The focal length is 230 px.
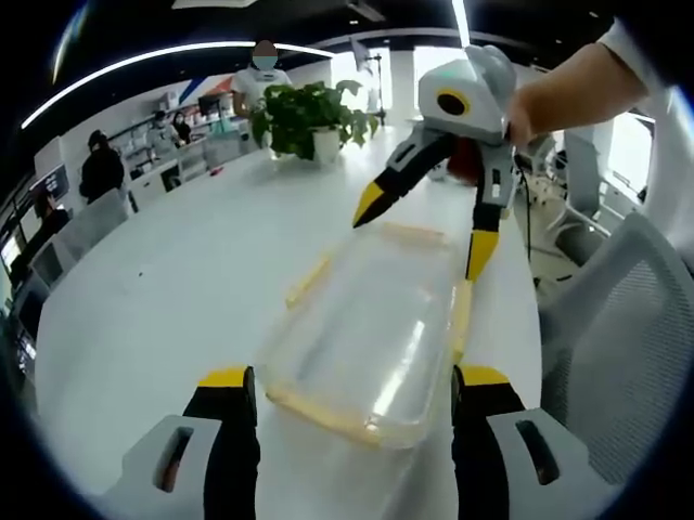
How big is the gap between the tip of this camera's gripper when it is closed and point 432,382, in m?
0.08

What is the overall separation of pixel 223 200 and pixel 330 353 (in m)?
0.51

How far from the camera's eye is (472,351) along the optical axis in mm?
183

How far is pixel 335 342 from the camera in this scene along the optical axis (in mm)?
195

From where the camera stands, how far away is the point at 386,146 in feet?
2.90

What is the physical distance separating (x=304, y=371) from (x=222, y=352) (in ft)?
0.30

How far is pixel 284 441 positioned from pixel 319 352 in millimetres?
85

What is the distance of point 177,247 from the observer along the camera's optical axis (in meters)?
0.35

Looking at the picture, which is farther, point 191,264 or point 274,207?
point 274,207

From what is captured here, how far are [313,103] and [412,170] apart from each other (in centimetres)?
49.4

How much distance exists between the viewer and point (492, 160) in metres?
0.16

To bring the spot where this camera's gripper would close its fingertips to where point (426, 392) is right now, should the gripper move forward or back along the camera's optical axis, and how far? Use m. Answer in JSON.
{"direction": "forward", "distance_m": 0.022}

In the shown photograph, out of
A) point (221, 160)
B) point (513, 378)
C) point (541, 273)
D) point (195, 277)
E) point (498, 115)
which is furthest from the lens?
point (221, 160)

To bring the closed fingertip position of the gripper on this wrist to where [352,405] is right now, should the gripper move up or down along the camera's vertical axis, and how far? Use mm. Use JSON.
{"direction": "down", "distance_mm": 51}

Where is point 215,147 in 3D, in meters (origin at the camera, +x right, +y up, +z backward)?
(-1.635, 1.341, -2.134)

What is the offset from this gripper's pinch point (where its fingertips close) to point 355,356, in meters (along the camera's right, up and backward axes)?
(0.004, -0.031, -0.059)

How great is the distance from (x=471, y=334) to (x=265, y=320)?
21.1 centimetres

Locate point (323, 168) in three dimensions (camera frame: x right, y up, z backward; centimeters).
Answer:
(-8.7, 27.4, -64.1)

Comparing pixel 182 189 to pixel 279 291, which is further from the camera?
pixel 182 189

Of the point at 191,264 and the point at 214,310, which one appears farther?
the point at 191,264

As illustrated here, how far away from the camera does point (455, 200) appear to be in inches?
17.09

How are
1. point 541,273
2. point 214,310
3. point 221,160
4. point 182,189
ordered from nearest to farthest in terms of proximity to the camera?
point 214,310
point 182,189
point 541,273
point 221,160

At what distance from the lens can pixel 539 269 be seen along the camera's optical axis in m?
1.26

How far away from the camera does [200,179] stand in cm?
77.5

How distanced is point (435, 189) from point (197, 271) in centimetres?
49.9

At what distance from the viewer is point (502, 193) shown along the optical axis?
0.15 metres

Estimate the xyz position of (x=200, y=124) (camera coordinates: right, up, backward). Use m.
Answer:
(-2.985, 2.671, -3.151)
